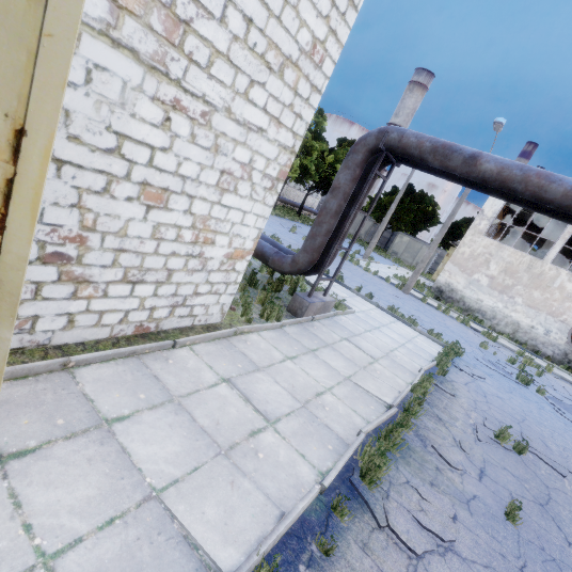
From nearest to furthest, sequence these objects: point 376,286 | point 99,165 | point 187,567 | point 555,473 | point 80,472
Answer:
1. point 187,567
2. point 80,472
3. point 99,165
4. point 555,473
5. point 376,286

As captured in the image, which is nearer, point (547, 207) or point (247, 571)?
point (247, 571)

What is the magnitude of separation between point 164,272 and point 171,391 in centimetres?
182

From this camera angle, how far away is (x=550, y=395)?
14.5 metres

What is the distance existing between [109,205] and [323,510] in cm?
446

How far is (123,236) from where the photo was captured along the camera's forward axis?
14.4 feet

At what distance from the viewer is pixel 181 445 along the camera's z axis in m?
3.91

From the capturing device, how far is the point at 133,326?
5.34 meters

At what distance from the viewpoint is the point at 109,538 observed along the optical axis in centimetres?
273

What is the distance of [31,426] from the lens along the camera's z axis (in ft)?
10.7

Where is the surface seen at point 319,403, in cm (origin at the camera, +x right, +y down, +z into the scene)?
(58, 210, 607)

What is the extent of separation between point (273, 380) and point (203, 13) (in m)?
5.27

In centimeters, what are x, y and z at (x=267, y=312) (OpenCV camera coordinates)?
(-48, 66, 837)

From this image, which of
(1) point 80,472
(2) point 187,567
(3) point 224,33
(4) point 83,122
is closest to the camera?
(2) point 187,567

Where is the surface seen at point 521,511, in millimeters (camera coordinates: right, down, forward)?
(3908, 3780, 5882)

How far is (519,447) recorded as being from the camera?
795 cm

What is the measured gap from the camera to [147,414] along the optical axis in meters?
4.08

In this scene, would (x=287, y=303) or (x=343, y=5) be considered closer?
(x=343, y=5)

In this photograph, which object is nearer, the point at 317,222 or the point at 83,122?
the point at 83,122

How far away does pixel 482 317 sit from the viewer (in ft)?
79.9

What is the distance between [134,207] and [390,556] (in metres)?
5.14

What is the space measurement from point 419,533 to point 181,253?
16.6 feet

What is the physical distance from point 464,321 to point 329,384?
17.5 m
